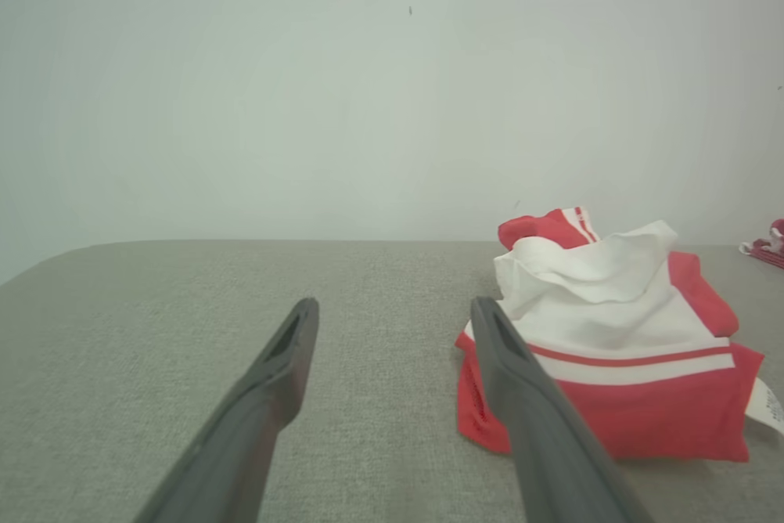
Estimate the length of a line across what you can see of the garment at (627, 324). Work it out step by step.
True size: about 17.2 cm
Endpoints: (551, 212), (720, 459)
Size in the image = sqrt((720 - 551)^2 + (459 - 212)^2) = 299 px
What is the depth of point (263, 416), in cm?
7.2
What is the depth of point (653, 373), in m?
0.186
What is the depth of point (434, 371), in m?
0.249
